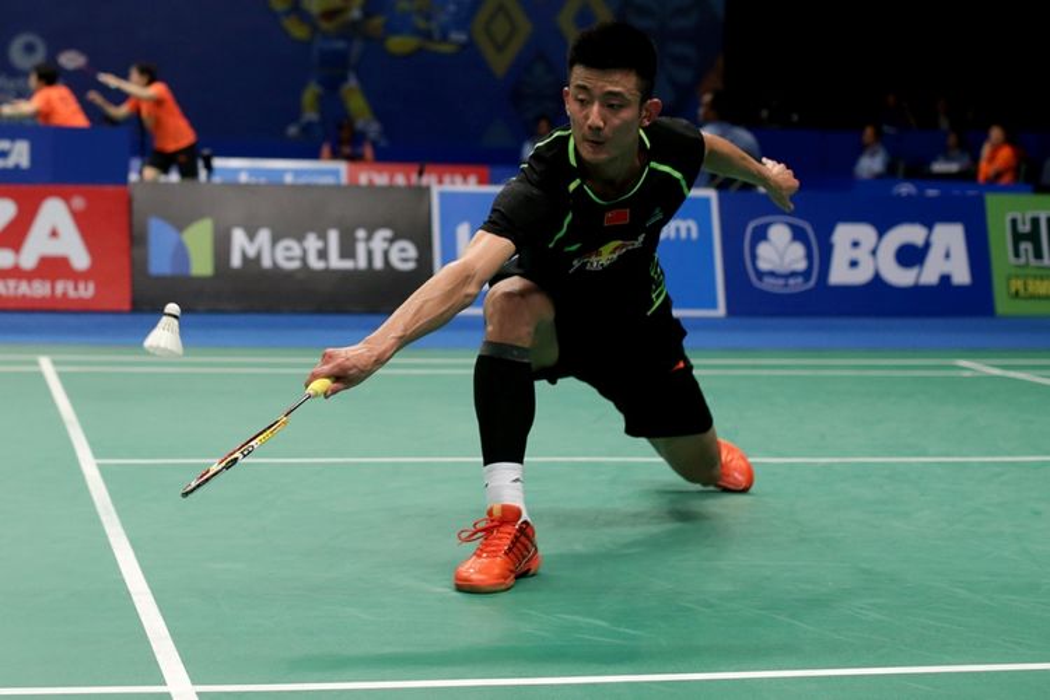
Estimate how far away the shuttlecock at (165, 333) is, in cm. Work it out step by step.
Endpoints: (169, 302), (169, 357)
Physical size ≈ 12.1 cm
Size in pixels = 357 − 302 = 55 px
Focal length ≈ 1580 px
Depth = focal length × physical size / size in pixels = 1580 × 12.1 / 55 = 347.6 cm
